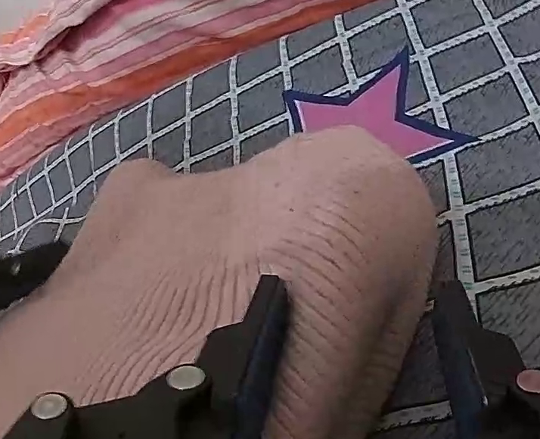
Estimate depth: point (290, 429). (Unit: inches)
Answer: 3.7
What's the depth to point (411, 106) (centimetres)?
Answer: 22.4
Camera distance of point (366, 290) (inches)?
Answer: 4.6
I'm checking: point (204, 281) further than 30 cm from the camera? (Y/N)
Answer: N.
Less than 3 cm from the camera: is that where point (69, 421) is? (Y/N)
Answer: N.
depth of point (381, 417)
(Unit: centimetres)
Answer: 11.7
